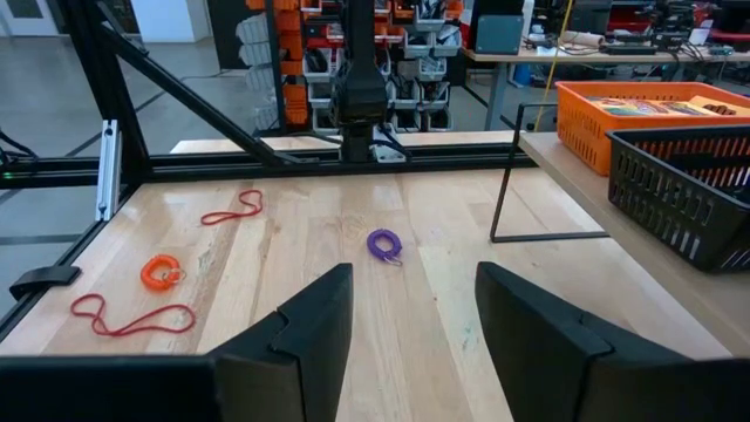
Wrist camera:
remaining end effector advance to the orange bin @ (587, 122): 24.2 cm.
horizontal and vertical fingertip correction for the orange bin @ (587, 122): Right: 17.3 cm, then up: 1.4 cm.
